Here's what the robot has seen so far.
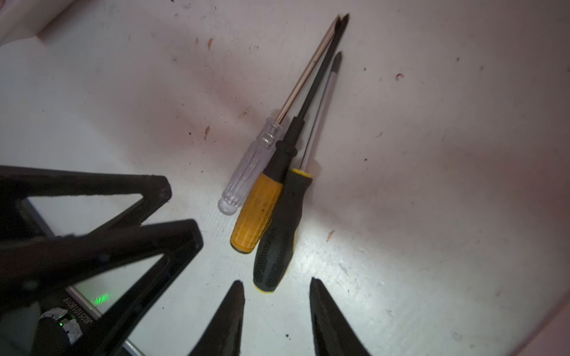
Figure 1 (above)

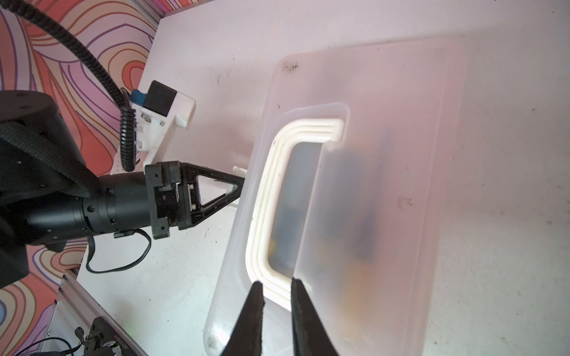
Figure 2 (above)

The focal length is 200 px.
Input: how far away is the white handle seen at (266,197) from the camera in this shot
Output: 16.1 cm
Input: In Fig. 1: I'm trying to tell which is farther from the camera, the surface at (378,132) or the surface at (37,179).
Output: the surface at (378,132)
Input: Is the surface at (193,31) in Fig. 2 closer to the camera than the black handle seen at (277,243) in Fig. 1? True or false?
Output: false
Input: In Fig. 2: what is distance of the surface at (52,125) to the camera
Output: 14.8 cm
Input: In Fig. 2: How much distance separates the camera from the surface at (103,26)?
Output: 53.0 cm
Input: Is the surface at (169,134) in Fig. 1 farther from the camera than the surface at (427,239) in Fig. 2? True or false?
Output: true
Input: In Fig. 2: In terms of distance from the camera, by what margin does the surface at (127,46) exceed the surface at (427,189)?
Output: 46.2 cm
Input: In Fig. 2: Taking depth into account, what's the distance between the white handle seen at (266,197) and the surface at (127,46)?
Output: 70.5 cm
